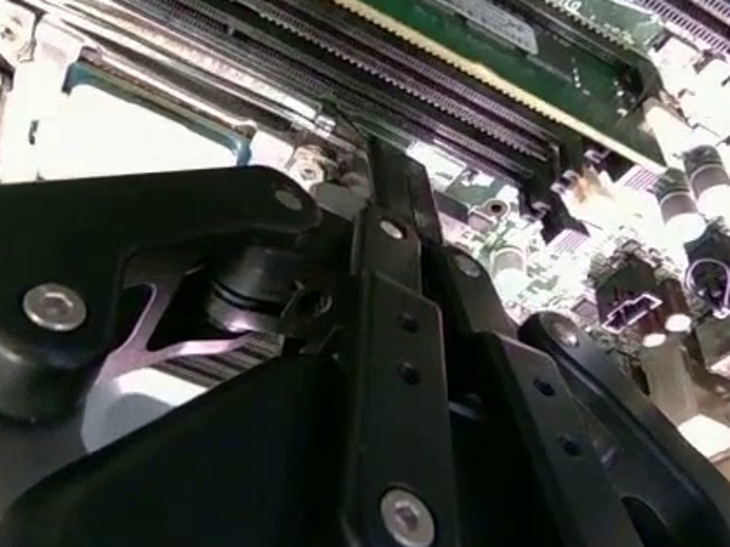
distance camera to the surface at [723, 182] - 15cm.
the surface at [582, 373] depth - 12cm.
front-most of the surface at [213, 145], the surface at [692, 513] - The surface at [692, 513].
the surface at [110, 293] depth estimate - 8cm.
